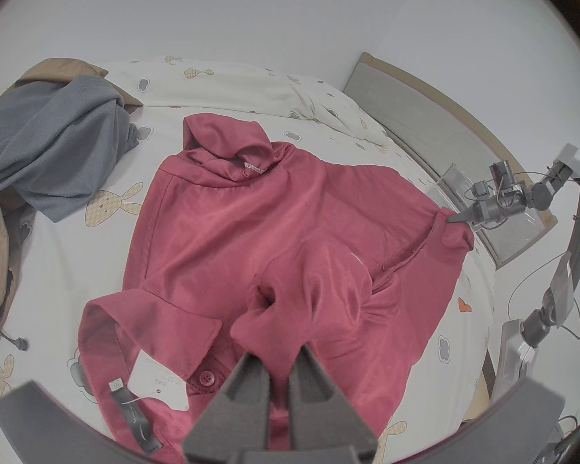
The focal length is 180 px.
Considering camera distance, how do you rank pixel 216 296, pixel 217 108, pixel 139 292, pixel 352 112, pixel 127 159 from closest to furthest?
1. pixel 139 292
2. pixel 216 296
3. pixel 127 159
4. pixel 217 108
5. pixel 352 112

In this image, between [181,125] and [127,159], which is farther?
[181,125]

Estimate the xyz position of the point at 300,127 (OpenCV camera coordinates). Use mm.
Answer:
(34, -297, 473)

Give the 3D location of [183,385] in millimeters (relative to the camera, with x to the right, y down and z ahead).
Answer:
(-74, 109, 87)

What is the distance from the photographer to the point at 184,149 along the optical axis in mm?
207

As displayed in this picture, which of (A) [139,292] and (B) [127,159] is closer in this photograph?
(A) [139,292]

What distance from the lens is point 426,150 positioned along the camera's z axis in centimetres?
81.5

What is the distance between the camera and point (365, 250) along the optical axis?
244 millimetres

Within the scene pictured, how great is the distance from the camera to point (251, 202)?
0.21 metres

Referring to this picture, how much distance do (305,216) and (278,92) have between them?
1.499 ft

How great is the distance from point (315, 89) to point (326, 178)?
32.77 inches

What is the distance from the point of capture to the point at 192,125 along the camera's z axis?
19.3 cm

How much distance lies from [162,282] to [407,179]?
2.362 feet

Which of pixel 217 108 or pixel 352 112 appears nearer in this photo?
pixel 217 108

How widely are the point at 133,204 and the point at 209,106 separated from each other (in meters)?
0.38

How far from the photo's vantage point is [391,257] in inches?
9.92

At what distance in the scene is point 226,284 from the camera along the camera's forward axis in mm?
151

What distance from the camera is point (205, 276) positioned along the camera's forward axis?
0.15m

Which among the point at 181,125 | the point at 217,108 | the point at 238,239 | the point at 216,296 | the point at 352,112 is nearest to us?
the point at 216,296

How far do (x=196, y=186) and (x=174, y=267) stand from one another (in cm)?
11.4

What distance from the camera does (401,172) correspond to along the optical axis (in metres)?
0.58

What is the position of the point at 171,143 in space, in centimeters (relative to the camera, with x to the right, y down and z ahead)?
(-19.9, -15.5, 25.0)

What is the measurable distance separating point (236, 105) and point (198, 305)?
50.3 centimetres
